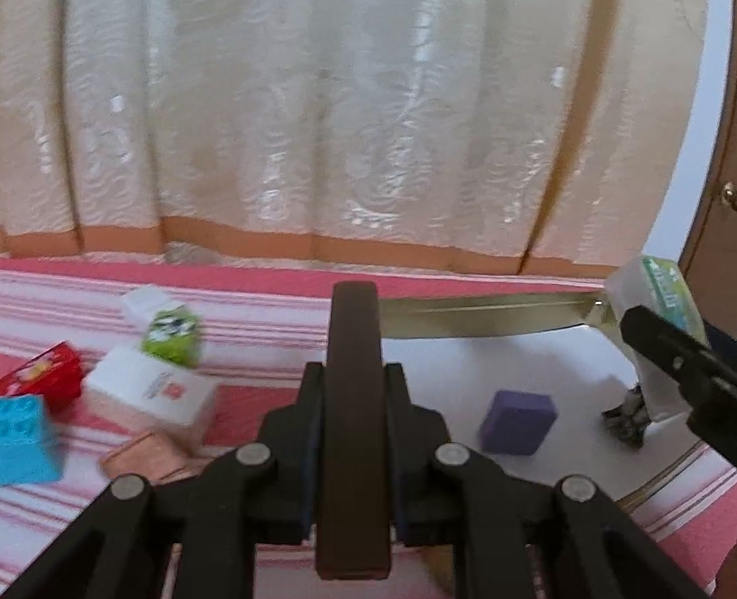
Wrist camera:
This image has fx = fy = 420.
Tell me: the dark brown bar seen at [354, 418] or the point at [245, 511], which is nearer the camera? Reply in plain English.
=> the point at [245, 511]
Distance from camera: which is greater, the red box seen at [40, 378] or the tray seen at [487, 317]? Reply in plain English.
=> The tray lies farther out.
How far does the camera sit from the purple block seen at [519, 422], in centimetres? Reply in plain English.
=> The depth is 23 cm.
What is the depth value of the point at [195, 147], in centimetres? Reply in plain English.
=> The depth is 34 cm.
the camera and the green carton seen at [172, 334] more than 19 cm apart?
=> Yes
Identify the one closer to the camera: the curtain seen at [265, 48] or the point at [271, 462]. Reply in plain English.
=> It looks like the point at [271, 462] is nearer.
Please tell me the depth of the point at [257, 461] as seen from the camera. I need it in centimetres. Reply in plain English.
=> Approximately 8 cm.
